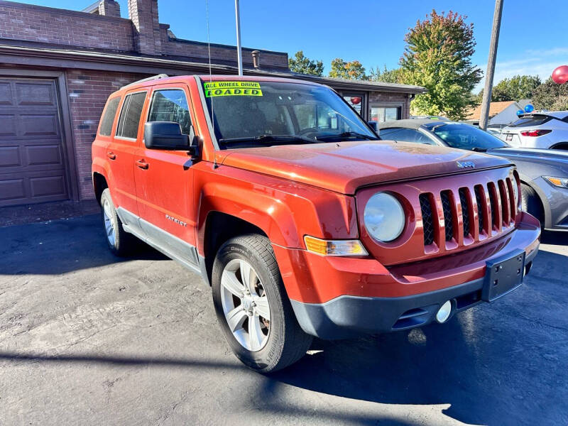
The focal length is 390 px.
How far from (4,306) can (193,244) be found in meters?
2.06

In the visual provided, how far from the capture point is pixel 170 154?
313 centimetres

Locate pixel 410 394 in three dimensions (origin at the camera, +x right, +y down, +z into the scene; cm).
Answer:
(73, 106, 227)

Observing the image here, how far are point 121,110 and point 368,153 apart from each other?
3.04 m

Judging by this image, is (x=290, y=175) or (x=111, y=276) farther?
(x=111, y=276)

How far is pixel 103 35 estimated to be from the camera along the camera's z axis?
12.2 metres

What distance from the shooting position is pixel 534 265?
4.34 meters

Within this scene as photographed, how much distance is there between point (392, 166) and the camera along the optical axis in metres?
2.10

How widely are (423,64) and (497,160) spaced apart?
39.2 metres

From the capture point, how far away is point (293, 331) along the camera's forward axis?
2156mm

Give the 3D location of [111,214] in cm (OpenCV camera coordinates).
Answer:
(-209, 2, 472)

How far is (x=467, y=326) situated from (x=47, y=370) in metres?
3.02

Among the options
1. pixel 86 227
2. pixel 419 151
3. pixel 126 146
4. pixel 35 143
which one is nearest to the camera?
pixel 419 151

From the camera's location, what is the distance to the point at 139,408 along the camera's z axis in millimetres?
2180

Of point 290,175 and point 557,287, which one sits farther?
point 557,287

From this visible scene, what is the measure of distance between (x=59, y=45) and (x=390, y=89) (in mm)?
10938

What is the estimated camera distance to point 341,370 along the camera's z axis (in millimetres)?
2500

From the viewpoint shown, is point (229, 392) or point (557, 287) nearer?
point (229, 392)

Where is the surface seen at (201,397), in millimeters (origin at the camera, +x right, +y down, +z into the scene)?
(-483, 1076, 2271)

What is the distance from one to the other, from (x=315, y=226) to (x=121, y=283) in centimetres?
287

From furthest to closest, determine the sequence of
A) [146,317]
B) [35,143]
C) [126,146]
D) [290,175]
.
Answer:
[35,143], [126,146], [146,317], [290,175]

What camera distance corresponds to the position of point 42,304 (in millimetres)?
3521

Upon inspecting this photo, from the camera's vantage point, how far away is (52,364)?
8.57 ft
